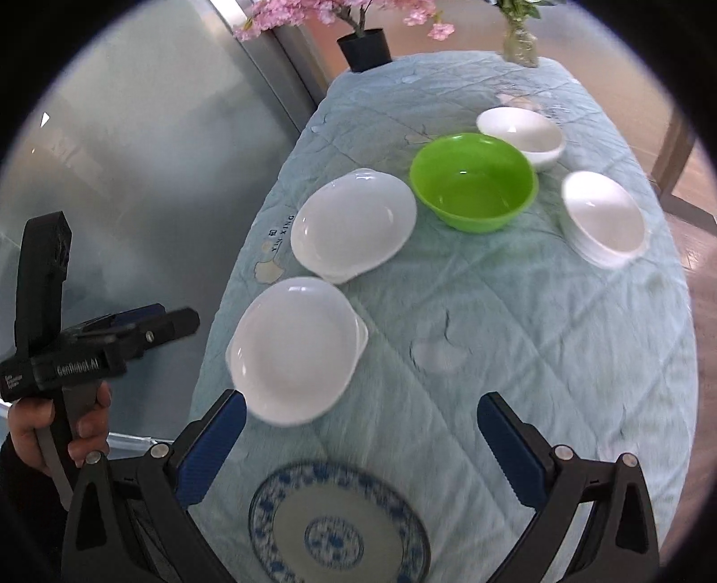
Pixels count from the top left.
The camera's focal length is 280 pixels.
nearest to cam (the spot at pixel (550, 431)|the spot at pixel (543, 207)):
spot at pixel (550, 431)
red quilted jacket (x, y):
red quilted jacket not visible
farther object (the spot at pixel (531, 417) | the green bowl at (473, 180)):
green bowl at (473, 180)
the spot at pixel (272, 512) camera depth (inches):
8.4
worktop in view:
yes
